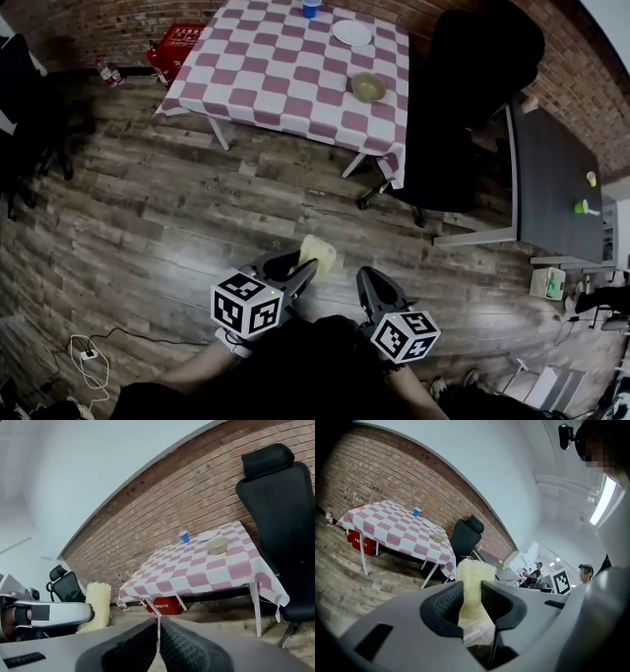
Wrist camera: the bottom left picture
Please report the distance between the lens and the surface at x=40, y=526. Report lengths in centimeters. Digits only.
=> 214.7
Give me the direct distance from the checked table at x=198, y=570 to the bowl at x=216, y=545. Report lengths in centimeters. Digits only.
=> 17.9
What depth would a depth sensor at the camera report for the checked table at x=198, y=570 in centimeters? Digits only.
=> 55.2
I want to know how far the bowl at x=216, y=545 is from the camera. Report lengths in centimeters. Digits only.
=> 62.4
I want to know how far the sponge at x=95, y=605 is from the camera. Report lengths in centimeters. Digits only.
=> 14.7
